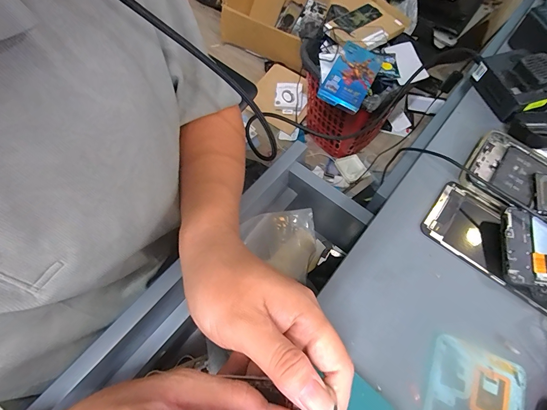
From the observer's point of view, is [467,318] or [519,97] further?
[519,97]

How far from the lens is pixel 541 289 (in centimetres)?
27.0

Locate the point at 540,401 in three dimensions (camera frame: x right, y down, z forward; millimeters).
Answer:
(216, 159, 239)

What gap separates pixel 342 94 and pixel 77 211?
73.9 centimetres

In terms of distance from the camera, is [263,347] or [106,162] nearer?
[263,347]

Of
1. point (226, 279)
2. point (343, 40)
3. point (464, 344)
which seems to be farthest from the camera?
point (343, 40)

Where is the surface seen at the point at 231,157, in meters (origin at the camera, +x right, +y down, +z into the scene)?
(-0.042, -0.050, 0.339)

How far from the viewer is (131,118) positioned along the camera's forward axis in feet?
0.779

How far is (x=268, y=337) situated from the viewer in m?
0.189

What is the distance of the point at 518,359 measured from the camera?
9.90 inches

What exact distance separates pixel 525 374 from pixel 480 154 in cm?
21.3

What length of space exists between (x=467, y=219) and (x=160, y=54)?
0.352 meters

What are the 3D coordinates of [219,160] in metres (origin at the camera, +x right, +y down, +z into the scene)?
(-0.053, -0.045, 0.325)

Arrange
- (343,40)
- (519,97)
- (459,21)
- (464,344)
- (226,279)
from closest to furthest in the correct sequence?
(226,279)
(464,344)
(519,97)
(343,40)
(459,21)

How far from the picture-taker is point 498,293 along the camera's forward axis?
27.8 cm

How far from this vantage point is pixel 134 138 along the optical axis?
0.242 metres

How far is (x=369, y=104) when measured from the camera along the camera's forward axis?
840 mm

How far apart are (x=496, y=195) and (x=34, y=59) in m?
0.384

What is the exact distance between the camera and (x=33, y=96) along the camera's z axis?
18.7 cm

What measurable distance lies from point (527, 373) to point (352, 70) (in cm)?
79.2

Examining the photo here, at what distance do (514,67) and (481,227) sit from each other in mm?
196

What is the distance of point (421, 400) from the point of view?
24.3 cm

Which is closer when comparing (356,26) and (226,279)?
(226,279)
